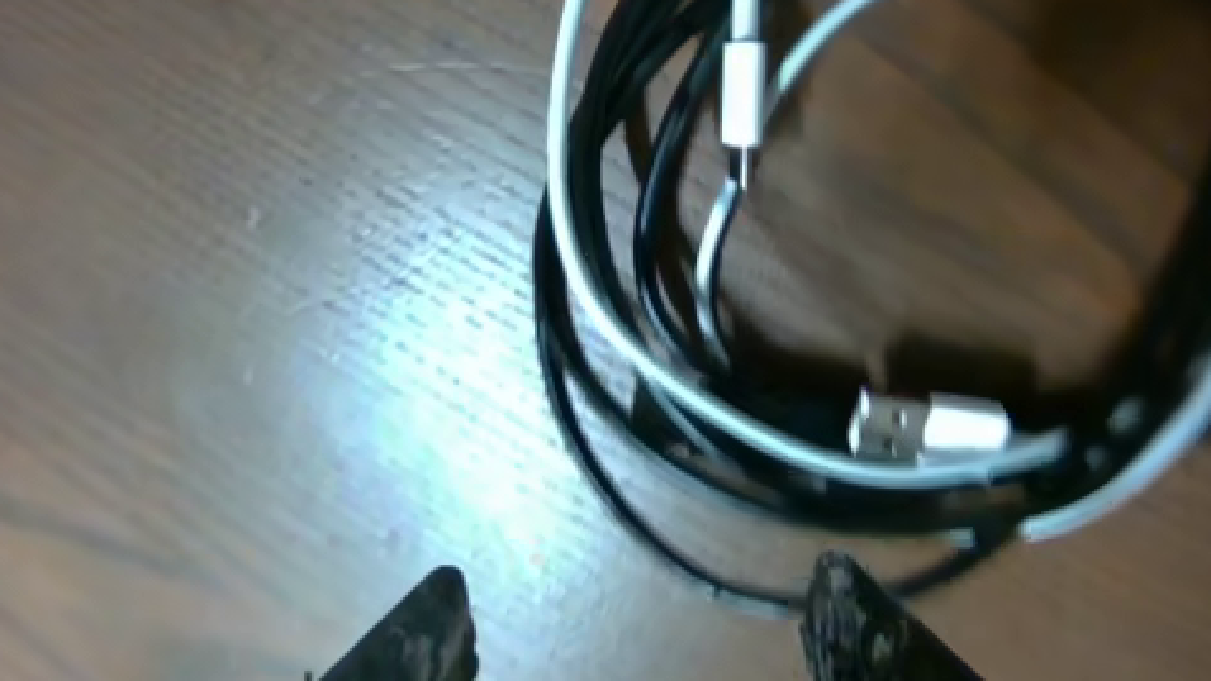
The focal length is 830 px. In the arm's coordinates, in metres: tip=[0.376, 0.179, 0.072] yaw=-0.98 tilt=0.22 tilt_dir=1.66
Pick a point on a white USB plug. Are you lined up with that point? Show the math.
White USB plug: at (928, 426)
Spot straight below the gripper: (691, 409)
Gap right in the picture ≈ 0.044 m
Gap up in the picture ≈ 0.002 m
Picture right, in the arm's axes = (cos(yaw), sin(yaw)) = (cos(-0.98), sin(-0.98)) = (0.557, -0.830)
Picture up, in the arm's axes = (-sin(yaw), cos(yaw)) = (0.830, 0.557)
Move = gap right × picture right + gap up × picture up = 0.044 × (0.557, -0.830) + 0.002 × (0.830, 0.557) = (0.026, -0.035) m
New position = tip + move = (0.376, 0.179) + (0.026, -0.035) = (0.402, 0.144) m
Length of the move = √(0.026² + (-0.035)²) = 0.044 m
Lined up (within 0.02 m)? 0.044 ≥ 0.02, so no
